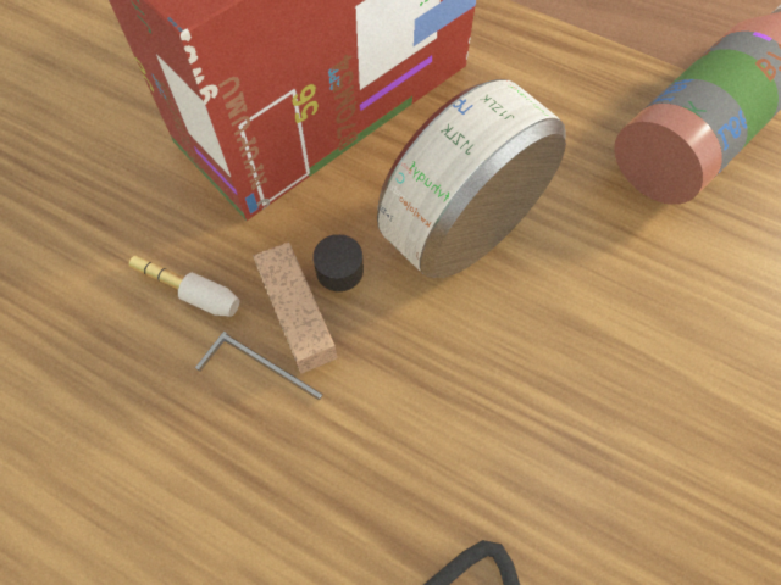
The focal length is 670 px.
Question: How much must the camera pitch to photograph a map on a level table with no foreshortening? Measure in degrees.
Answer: 25 deg

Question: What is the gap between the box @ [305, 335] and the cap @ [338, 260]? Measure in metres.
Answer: 0.006 m

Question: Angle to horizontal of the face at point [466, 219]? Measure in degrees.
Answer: 90 deg

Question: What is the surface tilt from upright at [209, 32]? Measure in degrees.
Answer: 0 deg

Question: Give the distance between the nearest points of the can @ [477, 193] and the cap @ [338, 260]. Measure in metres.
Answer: 0.014 m

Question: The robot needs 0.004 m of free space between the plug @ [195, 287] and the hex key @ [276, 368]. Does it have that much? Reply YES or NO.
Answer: YES

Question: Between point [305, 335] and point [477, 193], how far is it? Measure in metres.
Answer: 0.095 m

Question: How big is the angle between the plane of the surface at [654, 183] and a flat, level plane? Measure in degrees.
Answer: 90 deg

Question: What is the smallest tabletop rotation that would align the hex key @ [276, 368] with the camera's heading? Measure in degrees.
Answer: 59 deg

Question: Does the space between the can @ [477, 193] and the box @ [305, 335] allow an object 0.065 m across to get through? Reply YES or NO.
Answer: NO

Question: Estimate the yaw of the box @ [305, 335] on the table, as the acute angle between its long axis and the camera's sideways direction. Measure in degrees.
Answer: 66 deg

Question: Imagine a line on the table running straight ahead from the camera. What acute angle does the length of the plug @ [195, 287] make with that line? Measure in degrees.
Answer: 66 deg

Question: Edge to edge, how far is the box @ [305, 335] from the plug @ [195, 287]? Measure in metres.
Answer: 0.013 m

